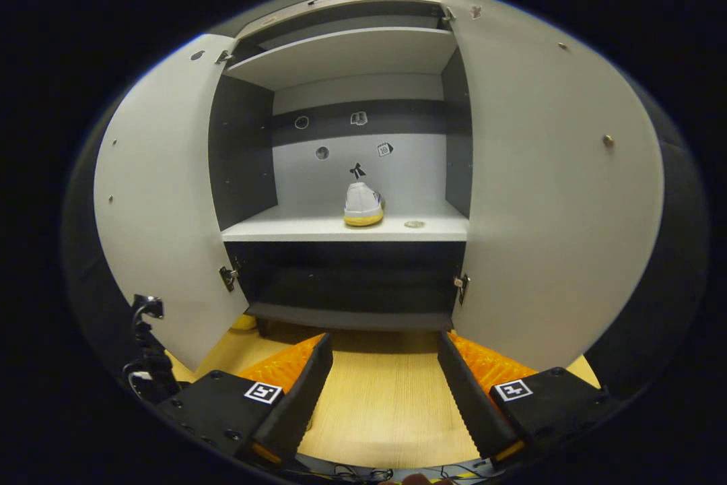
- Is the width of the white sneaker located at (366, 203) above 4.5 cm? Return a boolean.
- true
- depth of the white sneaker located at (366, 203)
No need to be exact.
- about 30 cm
